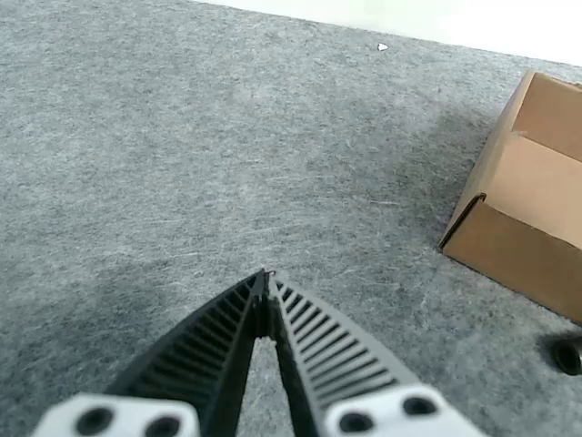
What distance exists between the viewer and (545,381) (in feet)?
0.66

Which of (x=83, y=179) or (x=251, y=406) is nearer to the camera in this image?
(x=251, y=406)

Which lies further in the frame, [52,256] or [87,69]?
[87,69]

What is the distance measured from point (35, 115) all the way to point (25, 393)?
7.60 inches

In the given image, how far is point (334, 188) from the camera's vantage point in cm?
26.9

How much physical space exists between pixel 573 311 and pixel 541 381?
0.04 m

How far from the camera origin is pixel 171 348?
0.09 m

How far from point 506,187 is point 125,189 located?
0.820 feet

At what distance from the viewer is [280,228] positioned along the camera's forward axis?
0.799ft

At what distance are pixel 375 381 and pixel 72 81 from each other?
0.32 metres

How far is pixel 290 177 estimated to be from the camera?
0.893 feet

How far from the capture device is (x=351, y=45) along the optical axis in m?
0.40

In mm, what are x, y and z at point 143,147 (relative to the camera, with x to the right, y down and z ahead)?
(-99, -46, 275)

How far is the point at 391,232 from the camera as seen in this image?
0.25 meters

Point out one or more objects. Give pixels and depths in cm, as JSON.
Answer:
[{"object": "box", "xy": [527, 208], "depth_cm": 27.1}]

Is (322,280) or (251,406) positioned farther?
(322,280)

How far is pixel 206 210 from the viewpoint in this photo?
0.807 ft

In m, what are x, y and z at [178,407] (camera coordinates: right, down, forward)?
(-0.019, 0.033, 0.071)
